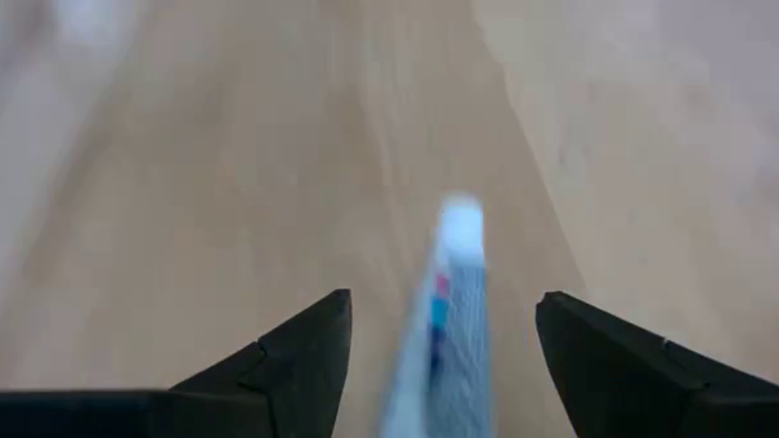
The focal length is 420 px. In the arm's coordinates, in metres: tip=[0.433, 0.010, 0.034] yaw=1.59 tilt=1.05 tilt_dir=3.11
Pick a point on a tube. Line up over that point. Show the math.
Tube: at (451, 323)
Where the gripper would land: (429, 361)
Gap right in the picture ≈ 0.008 m
Gap up in the picture ≈ 0.014 m
Picture right, in the arm's axes = (cos(yaw), sin(yaw)) = (cos(1.59), sin(1.59)) = (-0.019, 1.000)
Picture up, in the arm's axes = (-sin(yaw), cos(yaw)) = (-1.000, -0.019)
Move = gap right · picture right + gap up · picture up = 0.008 · (-0.019, 1.000) + 0.014 · (-1.000, -0.019) = (-0.014, 0.008) m
Goal = tip + move = (0.433, 0.010) + (-0.014, 0.008) = (0.419, 0.018) m
Length of the move = √((-0.014)² + 0.008²) = 0.016 m
Lined up already (within 0.02 m)? 0.016 < 0.02, so yes
